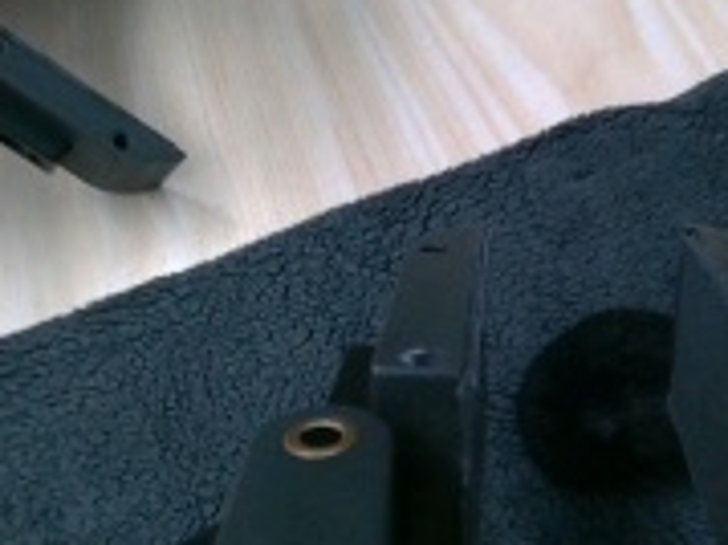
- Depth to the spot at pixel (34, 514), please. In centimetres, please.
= 15.4
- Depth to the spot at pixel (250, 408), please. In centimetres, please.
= 15.4
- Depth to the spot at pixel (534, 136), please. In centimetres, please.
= 17.2
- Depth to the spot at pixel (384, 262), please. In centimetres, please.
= 16.3
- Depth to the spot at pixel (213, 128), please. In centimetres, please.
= 20.4
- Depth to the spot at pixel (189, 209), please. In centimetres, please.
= 19.2
